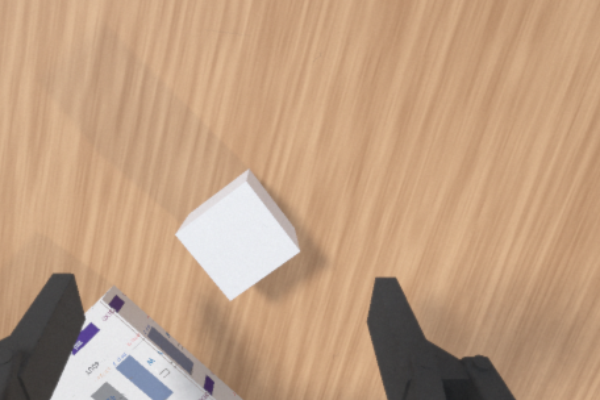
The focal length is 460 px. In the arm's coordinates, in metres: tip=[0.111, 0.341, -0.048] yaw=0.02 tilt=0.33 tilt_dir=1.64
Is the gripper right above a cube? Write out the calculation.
Cube: pixel (238, 236)
Going straight down, the gripper lands at: (233, 264)
Gap right in the image: about 0.002 m
Gap up in the image: about 0.012 m
Image right, in the arm's axes = (cos(yaw), sin(yaw)) = (cos(0.02), sin(0.02)) = (1.000, 0.020)
Image up, in the arm's axes = (-sin(yaw), cos(yaw)) = (-0.020, 1.000)
Move = gap right * image right + gap up * image up = 0.002 * (1.000, 0.020) + 0.012 * (-0.020, 1.000) = (0.002, 0.012) m
New position = tip + move = (0.111, 0.341) + (0.002, 0.012) = (0.113, 0.353) m
Distance to move = sqrt(0.002^2 + 0.012^2) = 0.012 m
Lined up (within 0.02 m)? 0.012 < 0.02, so yes
